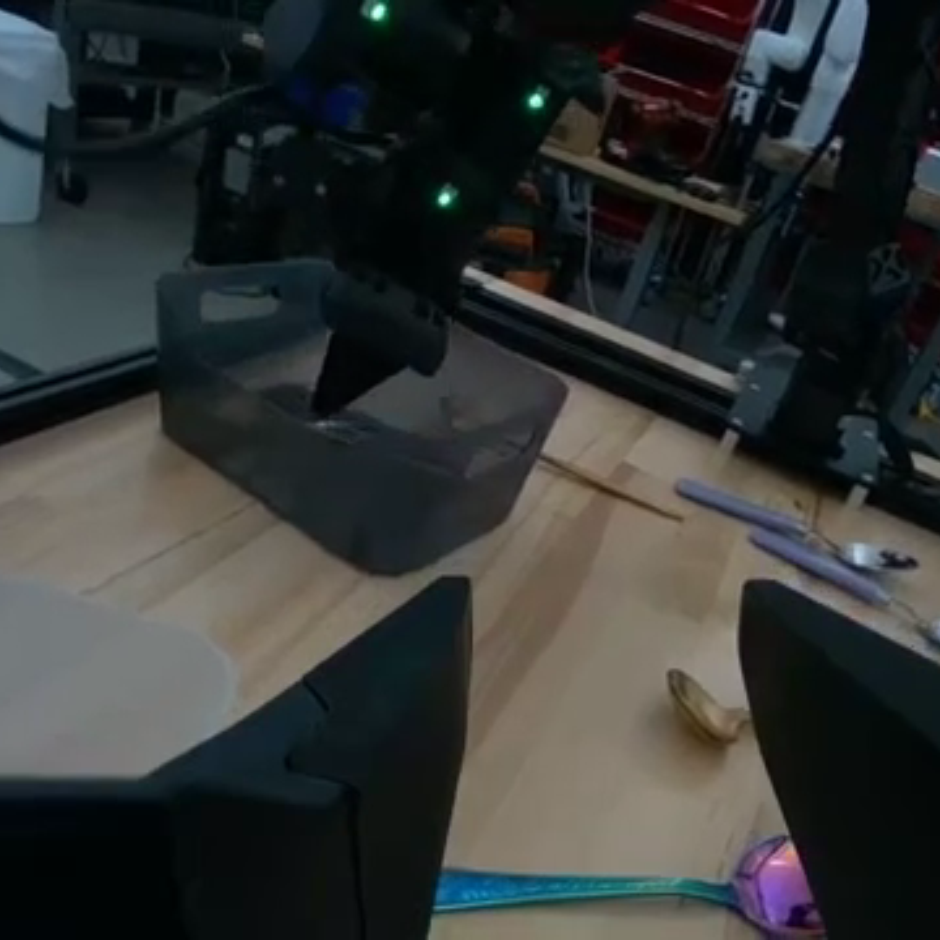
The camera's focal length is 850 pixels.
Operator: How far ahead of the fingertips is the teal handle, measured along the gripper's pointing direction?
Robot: roughly 111 mm
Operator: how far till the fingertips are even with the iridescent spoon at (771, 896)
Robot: roughly 128 mm
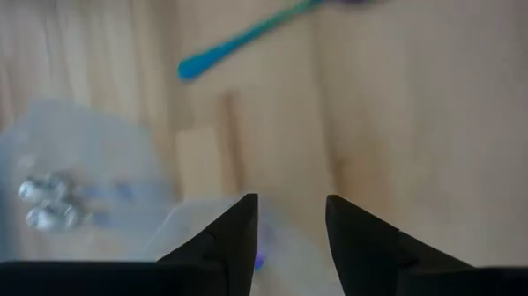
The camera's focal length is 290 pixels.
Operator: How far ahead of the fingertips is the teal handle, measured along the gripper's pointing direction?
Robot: roughly 160 mm
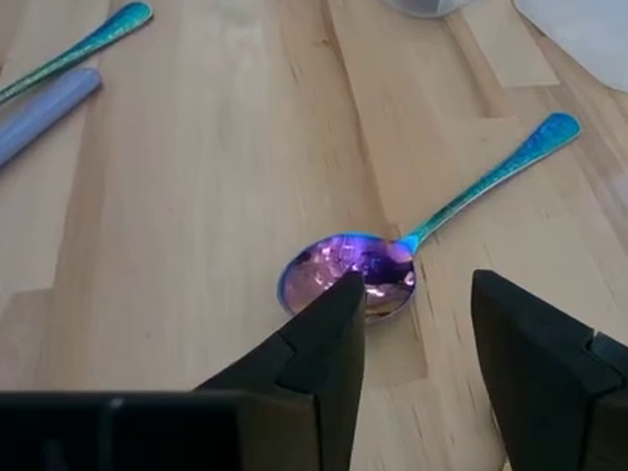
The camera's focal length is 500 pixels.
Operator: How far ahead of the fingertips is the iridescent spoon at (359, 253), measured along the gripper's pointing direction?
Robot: roughly 80 mm
